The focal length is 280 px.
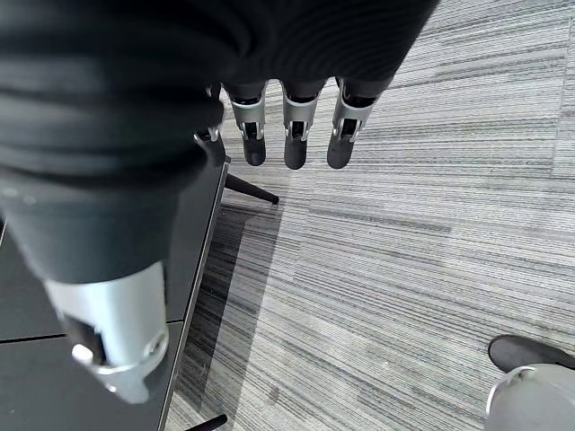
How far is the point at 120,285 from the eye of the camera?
63 mm

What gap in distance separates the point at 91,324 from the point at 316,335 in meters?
0.659

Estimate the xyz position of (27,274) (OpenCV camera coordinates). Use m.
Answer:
(-0.335, 0.062, 0.387)

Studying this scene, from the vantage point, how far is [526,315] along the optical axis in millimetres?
451

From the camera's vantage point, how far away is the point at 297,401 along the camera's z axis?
0.668 m

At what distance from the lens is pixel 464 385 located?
0.485 metres

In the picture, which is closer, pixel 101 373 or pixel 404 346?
pixel 101 373

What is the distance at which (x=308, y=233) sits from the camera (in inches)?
28.68

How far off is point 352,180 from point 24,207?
676 millimetres

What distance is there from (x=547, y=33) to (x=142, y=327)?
76.3cm

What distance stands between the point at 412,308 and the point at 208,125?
58.8 centimetres

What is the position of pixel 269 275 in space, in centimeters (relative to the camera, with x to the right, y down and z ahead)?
(-0.9, 12.8, 77.7)

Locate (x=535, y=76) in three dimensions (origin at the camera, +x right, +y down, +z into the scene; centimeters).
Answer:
(46.2, -26.7, 49.1)

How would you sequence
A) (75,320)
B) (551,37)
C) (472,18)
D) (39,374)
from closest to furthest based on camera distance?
1. (75,320)
2. (39,374)
3. (551,37)
4. (472,18)

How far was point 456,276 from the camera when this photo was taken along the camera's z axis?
1.695 ft

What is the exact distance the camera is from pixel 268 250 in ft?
2.600

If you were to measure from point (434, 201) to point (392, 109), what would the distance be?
23.9 centimetres

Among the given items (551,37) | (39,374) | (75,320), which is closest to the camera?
(75,320)

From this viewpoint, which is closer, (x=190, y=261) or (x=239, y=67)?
(x=239, y=67)

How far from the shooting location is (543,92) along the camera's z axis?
48.1 cm

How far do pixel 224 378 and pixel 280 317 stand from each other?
264mm

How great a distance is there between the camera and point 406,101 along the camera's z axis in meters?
0.629

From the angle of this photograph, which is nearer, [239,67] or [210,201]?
[239,67]
